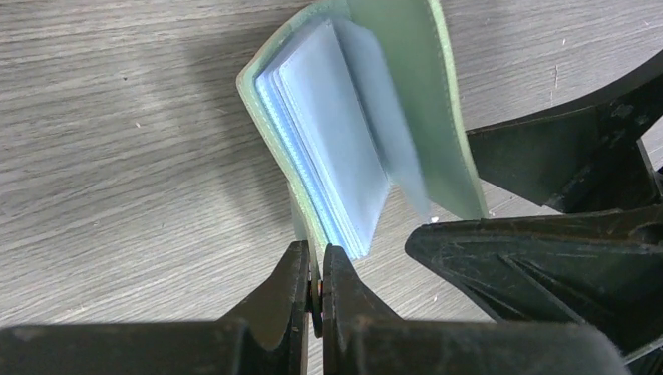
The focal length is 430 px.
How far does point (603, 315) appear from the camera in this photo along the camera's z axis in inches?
5.88

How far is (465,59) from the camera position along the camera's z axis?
0.27 metres

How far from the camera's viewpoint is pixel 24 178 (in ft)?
0.49

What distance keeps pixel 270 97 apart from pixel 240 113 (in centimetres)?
5.2

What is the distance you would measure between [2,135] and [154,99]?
52mm

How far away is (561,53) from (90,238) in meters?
0.33

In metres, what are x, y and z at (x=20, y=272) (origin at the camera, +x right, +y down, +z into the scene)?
(-0.116, 0.032, 0.156)

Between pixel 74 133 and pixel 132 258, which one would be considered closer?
pixel 74 133

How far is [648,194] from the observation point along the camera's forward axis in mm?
177

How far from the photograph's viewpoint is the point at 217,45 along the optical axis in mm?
177

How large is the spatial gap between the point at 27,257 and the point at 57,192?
27mm

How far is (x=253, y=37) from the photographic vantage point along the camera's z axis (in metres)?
0.18

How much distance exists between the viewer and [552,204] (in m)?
0.23

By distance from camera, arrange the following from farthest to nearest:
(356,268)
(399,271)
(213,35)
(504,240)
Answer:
(399,271) > (356,268) > (213,35) > (504,240)

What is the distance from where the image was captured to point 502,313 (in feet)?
0.54

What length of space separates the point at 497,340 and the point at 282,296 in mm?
65

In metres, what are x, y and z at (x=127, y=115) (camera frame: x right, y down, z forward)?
(-0.079, -0.028, 0.164)

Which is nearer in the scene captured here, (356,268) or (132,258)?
(132,258)

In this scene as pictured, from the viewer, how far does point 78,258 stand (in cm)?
16.6

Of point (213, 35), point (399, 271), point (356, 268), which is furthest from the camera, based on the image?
point (399, 271)

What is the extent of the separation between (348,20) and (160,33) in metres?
0.07

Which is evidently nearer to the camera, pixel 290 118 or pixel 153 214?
pixel 290 118

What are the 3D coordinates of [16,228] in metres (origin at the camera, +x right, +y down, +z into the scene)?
(-0.114, 0.015, 0.152)
